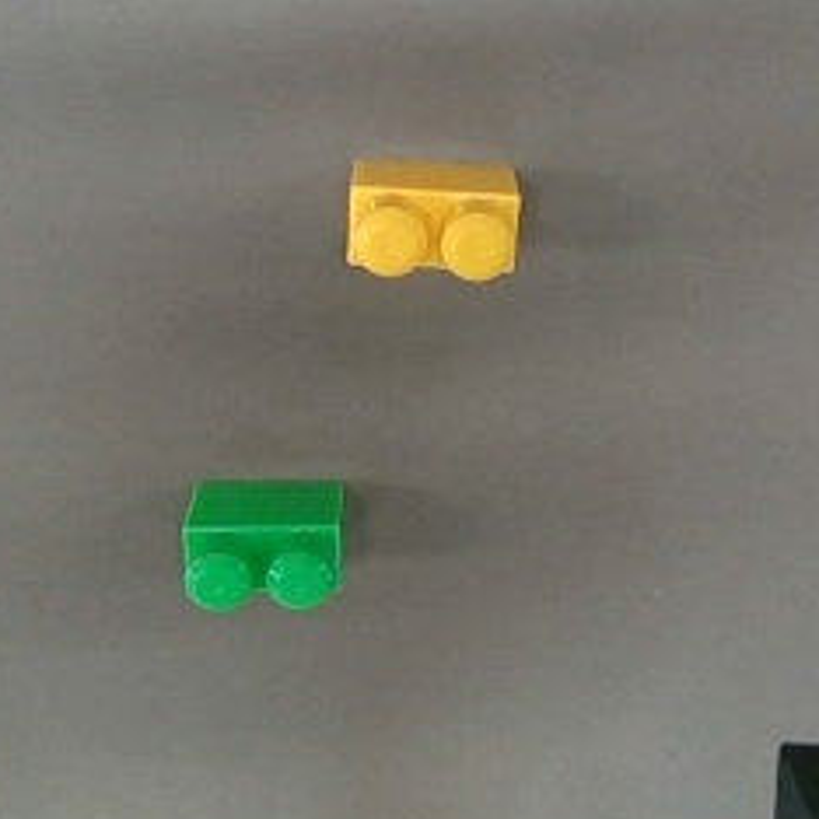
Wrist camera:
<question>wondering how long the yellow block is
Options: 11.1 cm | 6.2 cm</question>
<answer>6.2 cm</answer>
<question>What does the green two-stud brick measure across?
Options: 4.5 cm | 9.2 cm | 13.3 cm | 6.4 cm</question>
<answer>6.4 cm</answer>
